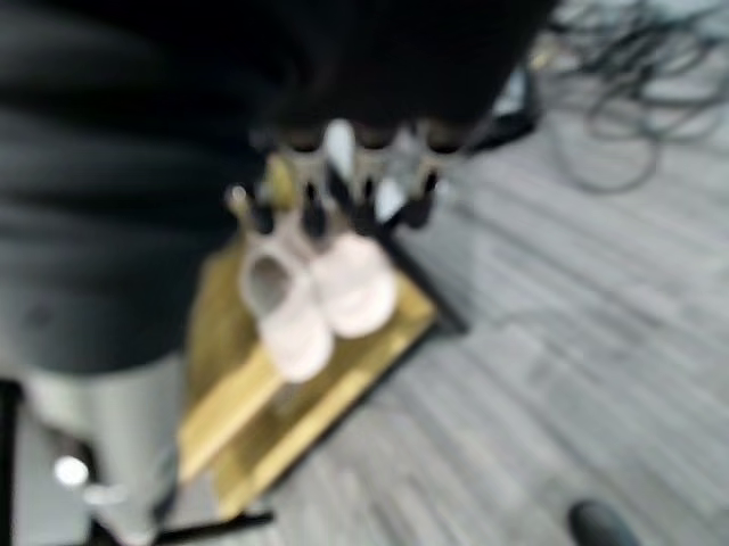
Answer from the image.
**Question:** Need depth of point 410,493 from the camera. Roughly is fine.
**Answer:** roughly 26 inches

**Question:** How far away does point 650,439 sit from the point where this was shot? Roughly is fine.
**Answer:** roughly 20 inches

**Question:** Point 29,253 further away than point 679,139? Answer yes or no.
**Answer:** no

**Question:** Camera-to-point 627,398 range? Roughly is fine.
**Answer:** roughly 21 inches

